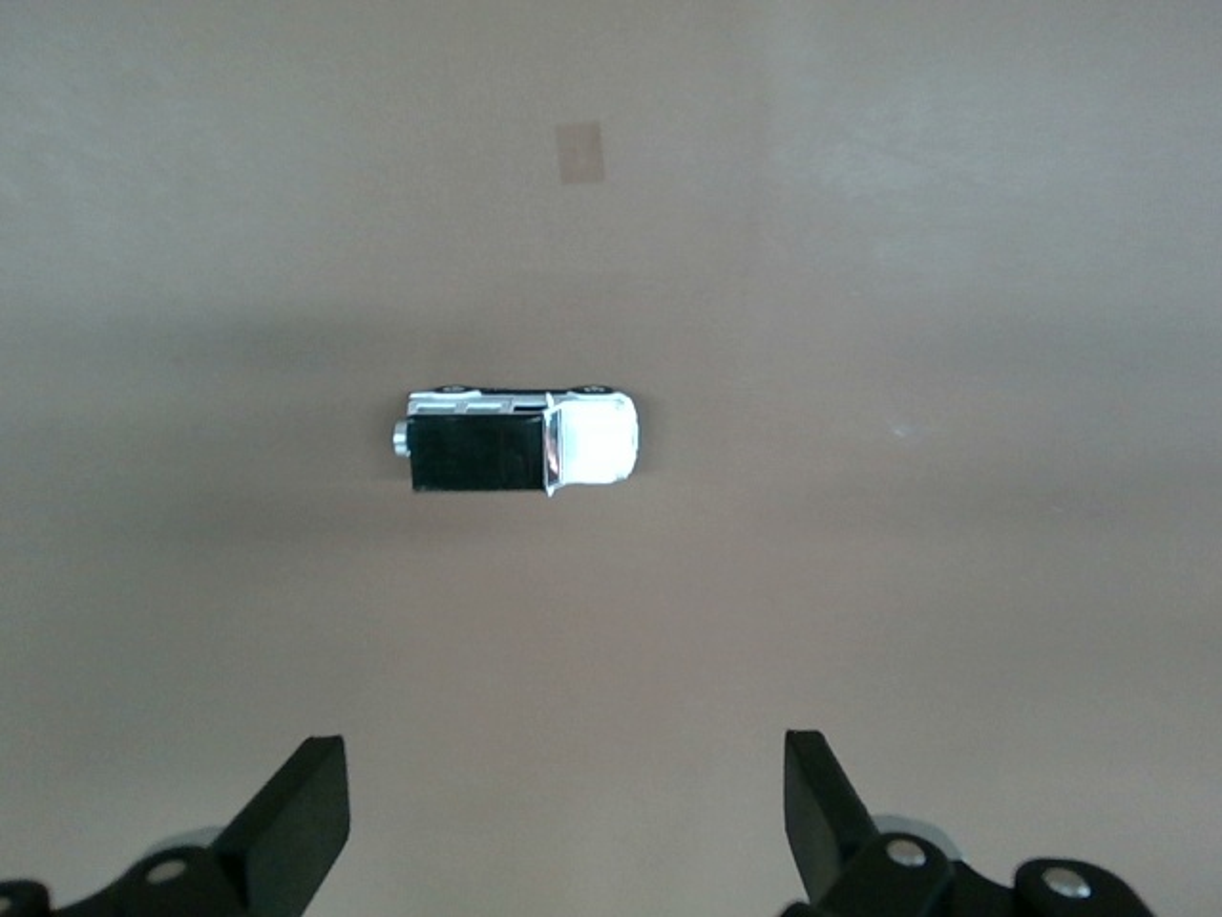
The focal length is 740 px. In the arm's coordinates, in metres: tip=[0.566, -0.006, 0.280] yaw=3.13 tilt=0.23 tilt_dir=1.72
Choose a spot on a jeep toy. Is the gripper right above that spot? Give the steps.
Jeep toy: pixel (520, 442)
Going straight down, the gripper lands at: (579, 437)
Error right in the image: about -0.031 m
Error up in the image: about 0.003 m
Image right, in the arm's axes = (cos(yaw), sin(yaw)) = (cos(3.13), sin(3.13)) = (-1.000, 0.012)
Image up, in the arm's axes = (-sin(yaw), cos(yaw)) = (-0.012, -1.000)
Move = error right * image right + error up * image up = -0.031 * (-1.000, 0.012) + 0.003 * (-0.012, -1.000) = (0.031, -0.003) m
Target = tip + move = (0.566, -0.006) + (0.031, -0.003) = (0.597, -0.009) m
Length of the move = sqrt(0.031^2 + (-0.003)^2) = 0.031 m
Lined up (within 0.02 m)? 0.031 >= 0.02, so no
